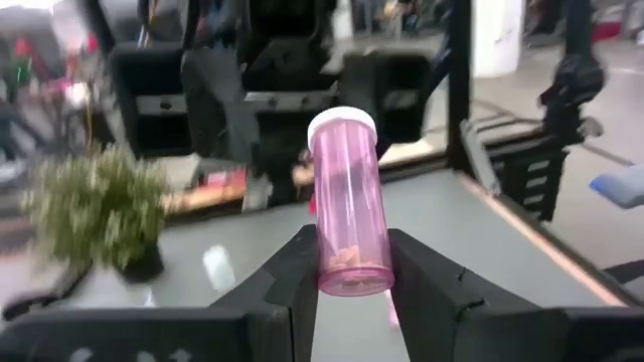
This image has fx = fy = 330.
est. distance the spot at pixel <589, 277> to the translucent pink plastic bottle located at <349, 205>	43.8 cm
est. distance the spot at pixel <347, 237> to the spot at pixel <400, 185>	56.4 cm
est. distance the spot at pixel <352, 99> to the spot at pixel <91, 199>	39.7 cm
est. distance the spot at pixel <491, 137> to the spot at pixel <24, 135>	436.3 cm
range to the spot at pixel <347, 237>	9.4 cm
